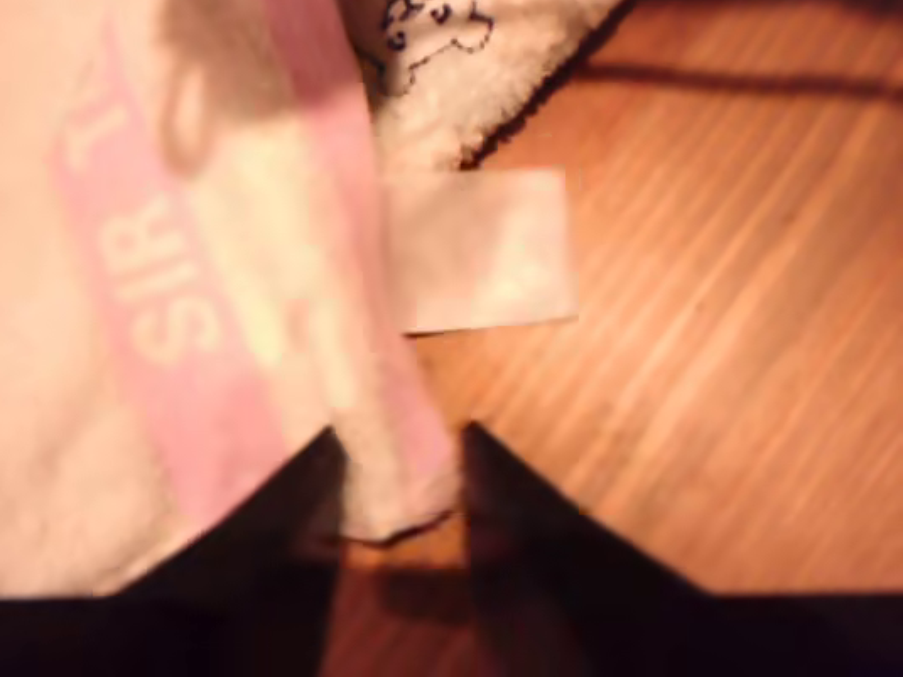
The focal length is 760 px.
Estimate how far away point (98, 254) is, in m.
0.154
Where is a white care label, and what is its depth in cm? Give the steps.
Position in the image: (483, 247)
Edge pixels: (391, 258), (571, 242)
Span in pixels = sqrt((571 - 391)^2 + (258 - 242)^2) = 181 px
Physical span: about 3.3 cm
Depth = focal length * physical span / span in pixels = 760 * 3.3 / 181 = 13.9 cm
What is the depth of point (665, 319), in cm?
13.4
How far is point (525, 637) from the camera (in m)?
0.092
